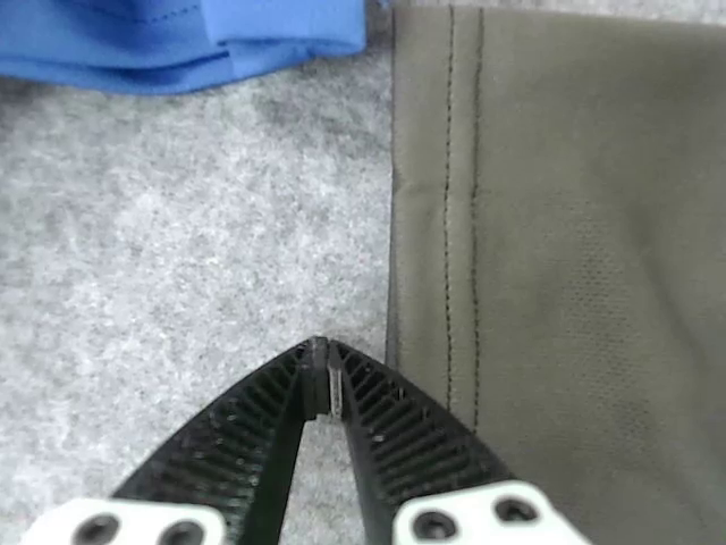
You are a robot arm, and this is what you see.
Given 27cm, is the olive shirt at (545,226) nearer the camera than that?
Yes
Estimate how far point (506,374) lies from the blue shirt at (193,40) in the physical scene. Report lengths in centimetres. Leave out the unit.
10.3
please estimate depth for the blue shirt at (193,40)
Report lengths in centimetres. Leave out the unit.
11.5
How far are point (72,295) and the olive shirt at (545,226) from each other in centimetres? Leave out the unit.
11.3
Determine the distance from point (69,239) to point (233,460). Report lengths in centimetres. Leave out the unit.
7.3
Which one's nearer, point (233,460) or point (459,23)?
point (233,460)
